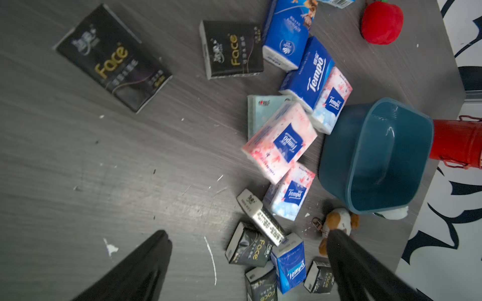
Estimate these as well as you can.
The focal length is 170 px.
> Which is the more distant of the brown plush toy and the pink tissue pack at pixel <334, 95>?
the brown plush toy
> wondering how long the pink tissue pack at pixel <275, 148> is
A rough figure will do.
72mm
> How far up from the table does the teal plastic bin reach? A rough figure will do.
65mm
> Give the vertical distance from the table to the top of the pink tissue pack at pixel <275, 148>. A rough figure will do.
59mm
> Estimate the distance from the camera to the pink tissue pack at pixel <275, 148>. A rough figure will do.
171mm
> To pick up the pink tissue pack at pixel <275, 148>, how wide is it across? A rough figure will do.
52mm
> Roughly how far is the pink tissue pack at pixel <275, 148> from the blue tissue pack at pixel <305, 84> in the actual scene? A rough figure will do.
95mm
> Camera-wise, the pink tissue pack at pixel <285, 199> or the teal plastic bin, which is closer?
the pink tissue pack
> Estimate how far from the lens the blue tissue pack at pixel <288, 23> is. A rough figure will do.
184mm
